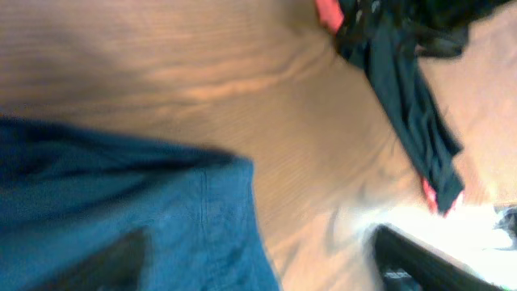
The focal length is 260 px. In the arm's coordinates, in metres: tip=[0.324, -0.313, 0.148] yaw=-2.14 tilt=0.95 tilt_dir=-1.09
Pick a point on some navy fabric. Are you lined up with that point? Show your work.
Navy fabric: pixel (94, 185)
Going straight down, the gripper lands at: (152, 234)
Gap right in the picture ~ -0.047 m
Gap up in the picture ~ 0.035 m
Picture right, in the arm's axes = (cos(yaw), sin(yaw)) = (cos(-2.14), sin(-2.14)) = (-0.539, -0.842)
Picture up, in the arm's axes = (-sin(yaw), cos(yaw)) = (0.842, -0.539)
Move = gap right * picture right + gap up * picture up = -0.047 * (-0.539, -0.842) + 0.035 * (0.842, -0.539) = (0.055, 0.021) m
Target = tip + move = (0.324, -0.313) + (0.055, 0.021) = (0.379, -0.292) m
Distance to move = sqrt(0.055**2 + 0.021**2) = 0.059 m
Lined up (within 0.02 m)? 0.059 >= 0.02, so no
